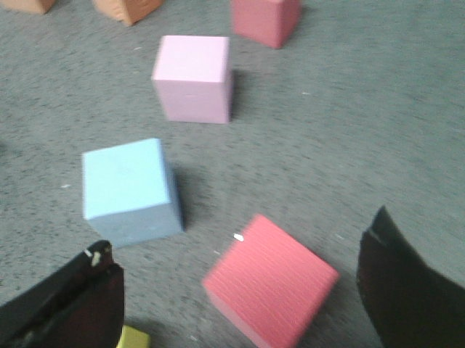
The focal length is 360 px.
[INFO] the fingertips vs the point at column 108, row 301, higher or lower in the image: Higher
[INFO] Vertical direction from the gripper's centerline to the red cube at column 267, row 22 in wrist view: Up
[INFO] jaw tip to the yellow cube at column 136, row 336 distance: 153 millimetres
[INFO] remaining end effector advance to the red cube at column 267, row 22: 331 millimetres
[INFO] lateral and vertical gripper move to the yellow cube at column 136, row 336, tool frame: 64 millimetres to the left / 114 millimetres down
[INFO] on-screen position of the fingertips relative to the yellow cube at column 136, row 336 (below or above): Above
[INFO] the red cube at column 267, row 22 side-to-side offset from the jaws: 35 millimetres to the right
